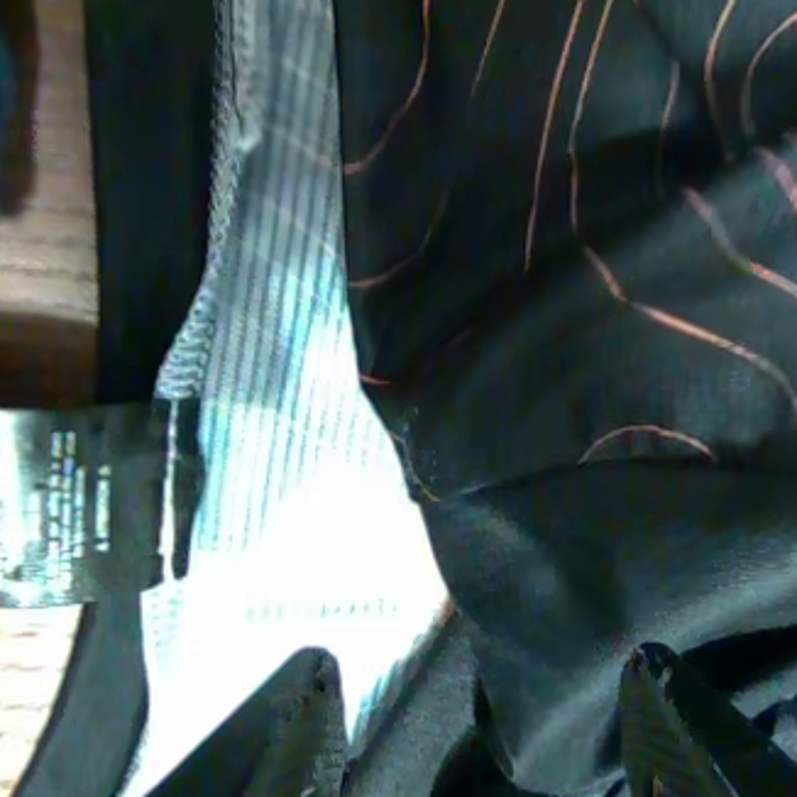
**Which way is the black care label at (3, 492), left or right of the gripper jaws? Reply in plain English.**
From what I can see, left.

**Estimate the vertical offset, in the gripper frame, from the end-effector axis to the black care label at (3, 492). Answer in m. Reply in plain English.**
About 0.018 m up.

